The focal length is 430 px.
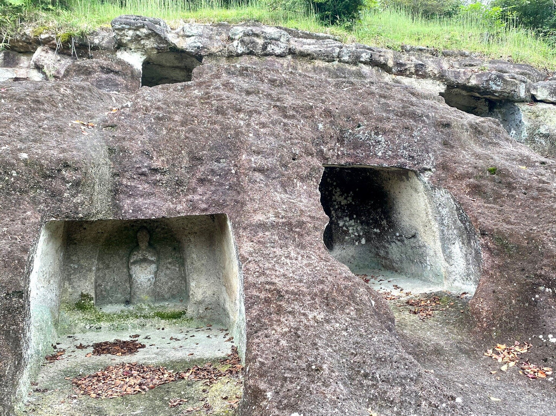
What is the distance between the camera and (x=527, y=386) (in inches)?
156

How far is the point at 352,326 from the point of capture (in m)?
3.79

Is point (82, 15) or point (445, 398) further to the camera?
point (82, 15)

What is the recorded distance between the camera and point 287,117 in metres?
5.37

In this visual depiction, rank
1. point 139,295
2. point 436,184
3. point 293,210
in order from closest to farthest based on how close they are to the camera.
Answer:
1. point 293,210
2. point 436,184
3. point 139,295

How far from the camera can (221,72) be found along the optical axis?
6.03m

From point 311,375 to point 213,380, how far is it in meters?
1.52

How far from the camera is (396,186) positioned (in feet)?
21.9

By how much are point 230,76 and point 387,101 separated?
2.25 m

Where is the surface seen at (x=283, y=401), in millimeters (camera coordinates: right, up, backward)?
(44, -1434, -3188)

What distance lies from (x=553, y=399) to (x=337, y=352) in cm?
201

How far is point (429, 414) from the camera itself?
3.29 meters

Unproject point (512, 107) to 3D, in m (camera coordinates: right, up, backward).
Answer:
(5.29, 2.26, -9.71)

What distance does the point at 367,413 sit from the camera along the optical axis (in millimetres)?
3230

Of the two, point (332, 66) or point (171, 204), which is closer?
point (171, 204)

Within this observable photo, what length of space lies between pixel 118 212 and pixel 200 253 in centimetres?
215

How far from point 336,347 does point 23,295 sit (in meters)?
2.72

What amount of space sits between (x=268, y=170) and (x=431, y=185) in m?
2.32

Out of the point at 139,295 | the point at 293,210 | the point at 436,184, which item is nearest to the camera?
the point at 293,210

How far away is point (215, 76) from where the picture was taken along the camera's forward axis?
6000 mm

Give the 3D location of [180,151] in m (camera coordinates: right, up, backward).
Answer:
(-1.11, 0.64, -4.88)

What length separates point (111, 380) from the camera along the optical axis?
14.8 ft
